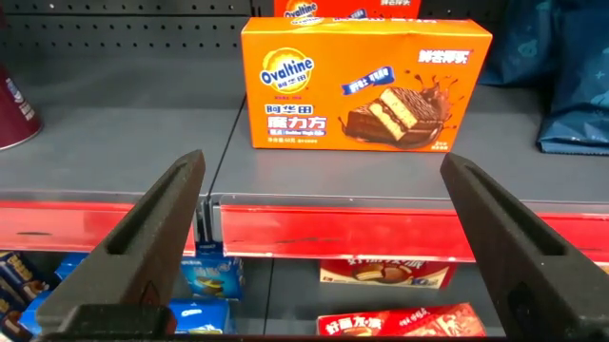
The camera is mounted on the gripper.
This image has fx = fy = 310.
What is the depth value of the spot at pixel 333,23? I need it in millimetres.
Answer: Maybe 222 millimetres.
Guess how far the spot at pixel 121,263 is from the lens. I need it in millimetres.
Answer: Approximately 73 millimetres.
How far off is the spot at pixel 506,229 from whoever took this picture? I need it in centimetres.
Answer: Close to 8.4 centimetres.
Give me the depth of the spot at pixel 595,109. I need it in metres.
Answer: Close to 0.278 metres.
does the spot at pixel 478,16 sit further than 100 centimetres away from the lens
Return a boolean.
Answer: False
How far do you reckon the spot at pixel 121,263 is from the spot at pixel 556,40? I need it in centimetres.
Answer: It comes to 45.9 centimetres.
